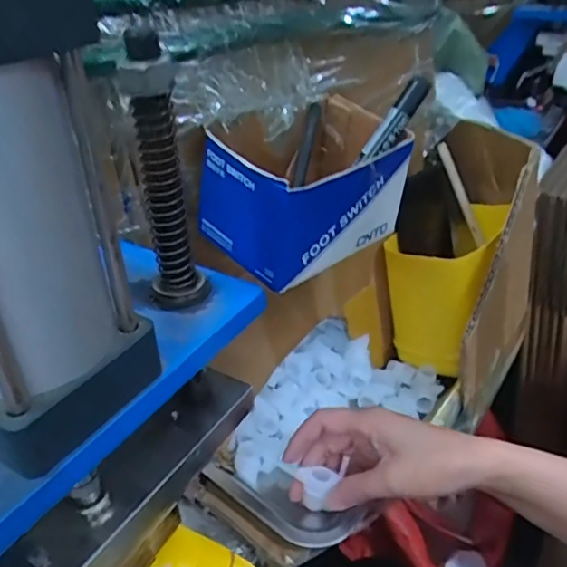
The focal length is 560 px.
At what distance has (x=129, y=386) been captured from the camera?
246 millimetres

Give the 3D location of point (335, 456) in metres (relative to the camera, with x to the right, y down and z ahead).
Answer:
(0.041, 0.136, 0.441)

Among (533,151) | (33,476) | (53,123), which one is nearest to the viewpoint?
(53,123)

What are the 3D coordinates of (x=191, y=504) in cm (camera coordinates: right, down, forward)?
(-7.6, 18.3, 46.5)

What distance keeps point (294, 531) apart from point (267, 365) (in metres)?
0.127

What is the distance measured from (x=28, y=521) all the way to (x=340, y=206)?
0.225 meters

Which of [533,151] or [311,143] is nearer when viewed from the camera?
[311,143]

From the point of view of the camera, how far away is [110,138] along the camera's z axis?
1.086 feet

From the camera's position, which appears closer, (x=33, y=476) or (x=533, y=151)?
(x=33, y=476)

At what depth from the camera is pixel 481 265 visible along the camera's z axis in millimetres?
500

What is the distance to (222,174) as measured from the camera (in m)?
0.334

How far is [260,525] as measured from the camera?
1.426 ft

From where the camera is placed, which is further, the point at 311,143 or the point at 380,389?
the point at 380,389

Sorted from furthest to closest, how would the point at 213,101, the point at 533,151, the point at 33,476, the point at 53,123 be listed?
the point at 533,151 > the point at 213,101 > the point at 33,476 > the point at 53,123

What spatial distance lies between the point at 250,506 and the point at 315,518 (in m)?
0.054

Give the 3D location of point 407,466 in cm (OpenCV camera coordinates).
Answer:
(8.7, 12.8, 39.4)

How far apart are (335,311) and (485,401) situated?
16.5cm

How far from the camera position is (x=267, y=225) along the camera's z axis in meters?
0.320

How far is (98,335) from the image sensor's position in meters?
0.230

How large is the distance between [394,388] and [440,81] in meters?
0.714

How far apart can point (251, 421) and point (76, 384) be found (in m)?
0.290

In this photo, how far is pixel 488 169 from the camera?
0.568m

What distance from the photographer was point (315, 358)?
54.7 centimetres
